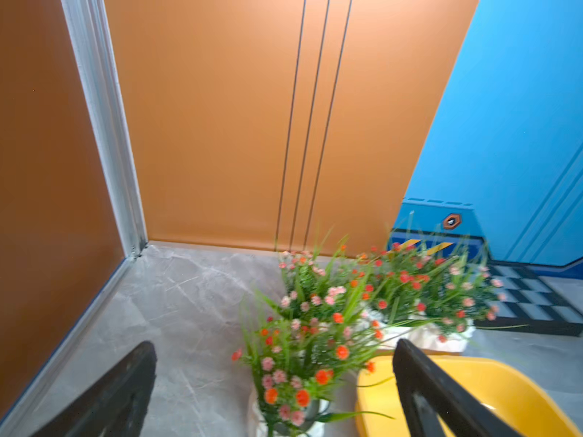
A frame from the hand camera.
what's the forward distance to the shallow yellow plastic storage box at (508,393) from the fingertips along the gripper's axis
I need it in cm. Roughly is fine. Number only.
13

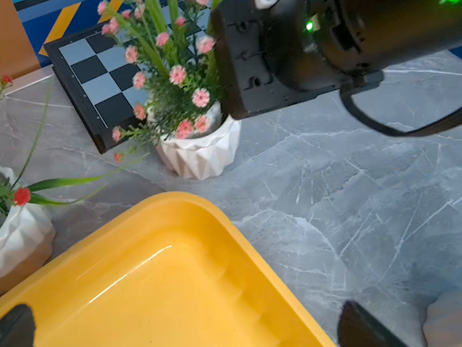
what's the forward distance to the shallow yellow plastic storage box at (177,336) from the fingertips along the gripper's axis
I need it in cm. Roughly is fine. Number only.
11

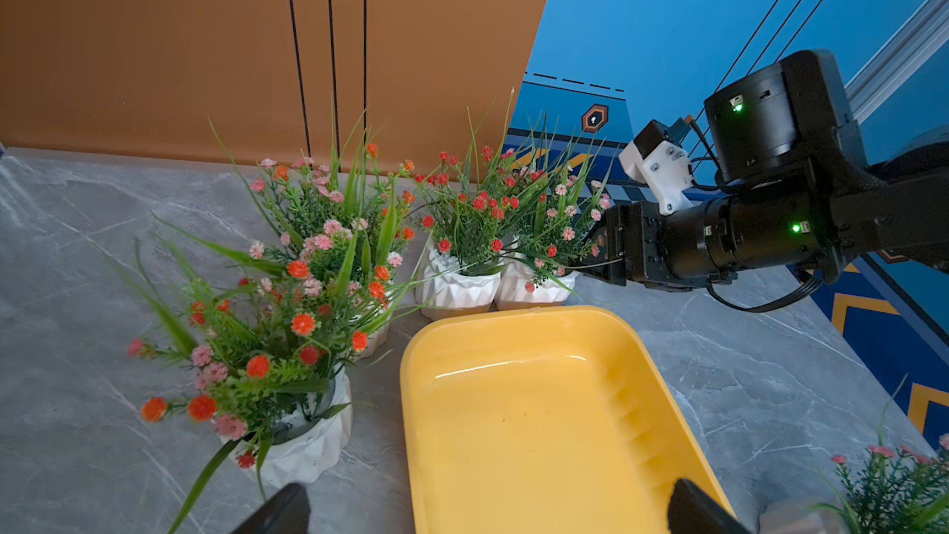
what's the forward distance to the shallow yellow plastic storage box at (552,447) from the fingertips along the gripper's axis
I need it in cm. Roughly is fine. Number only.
20

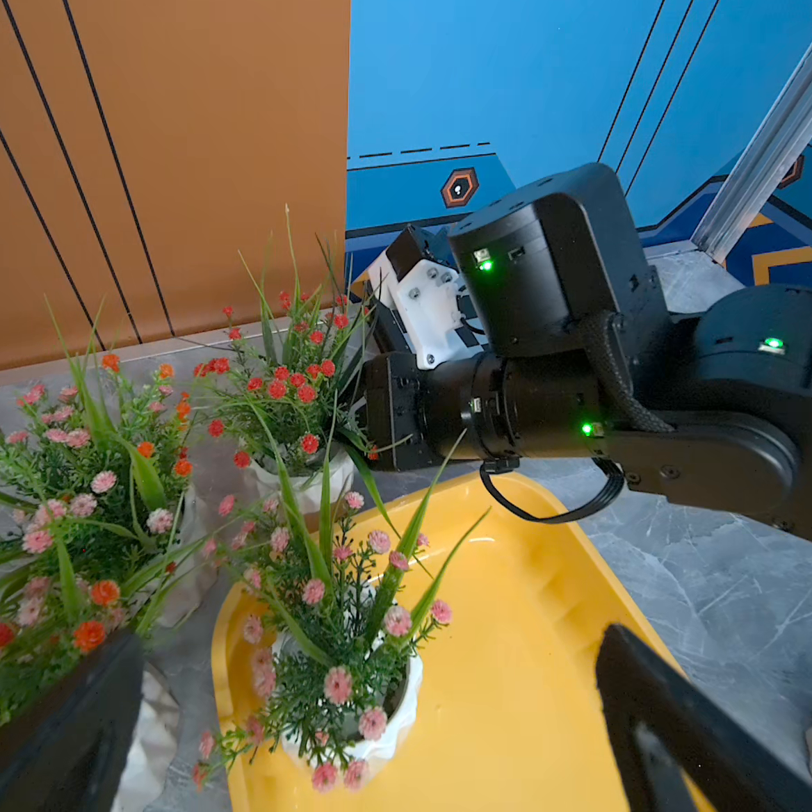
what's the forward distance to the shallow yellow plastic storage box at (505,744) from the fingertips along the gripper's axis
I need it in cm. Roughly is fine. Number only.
11

